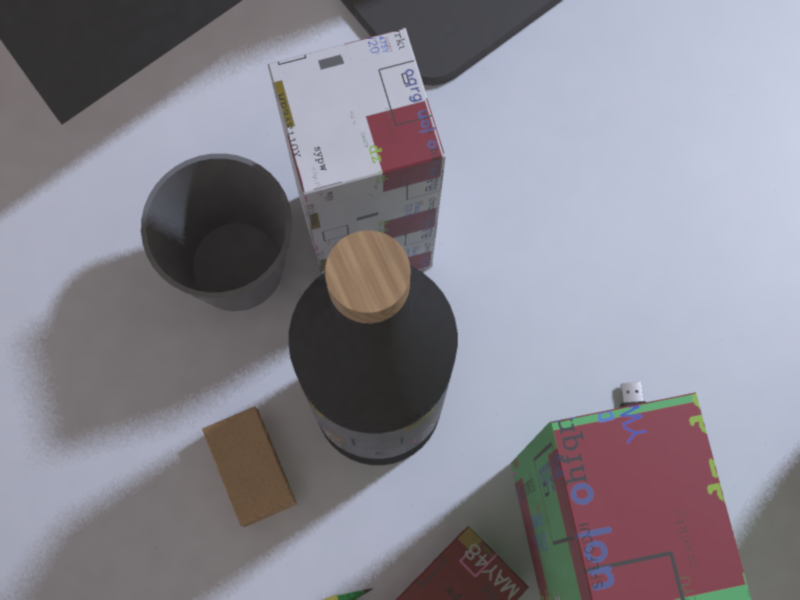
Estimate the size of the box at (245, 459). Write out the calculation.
Physical size ≈ 6.2 cm
Edges: (228, 417), (269, 516)
Apparent size = √((269 − 228)² + (516 − 417)²) = 107 px
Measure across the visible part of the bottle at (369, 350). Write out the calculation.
Physical size ≈ 7.4 cm
Edges: (300, 383), (452, 311)
Apparent size = √((452 − 300)² + (383 − 311)²) = 168 px
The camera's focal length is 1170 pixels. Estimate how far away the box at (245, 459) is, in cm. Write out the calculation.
Distance from the camera = focal length × physical size / apparent size = 1170 × 6.2 / 107 = 67.8 cm
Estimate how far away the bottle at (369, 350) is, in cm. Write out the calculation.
Distance from the camera = focal length × physical size / apparent size = 1170 × 7.4 / 168 = 51.5 cm
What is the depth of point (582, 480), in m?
0.515
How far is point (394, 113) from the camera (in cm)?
54.3
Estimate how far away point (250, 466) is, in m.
0.673
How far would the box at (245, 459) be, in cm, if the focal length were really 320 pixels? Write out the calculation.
Distance from the camera = focal length × physical size / apparent size = 320 × 6.2 / 107 = 18.5 cm
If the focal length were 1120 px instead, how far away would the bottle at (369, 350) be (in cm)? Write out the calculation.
Distance from the camera = focal length × physical size / apparent size = 1120 × 7.4 / 168 = 49.3 cm
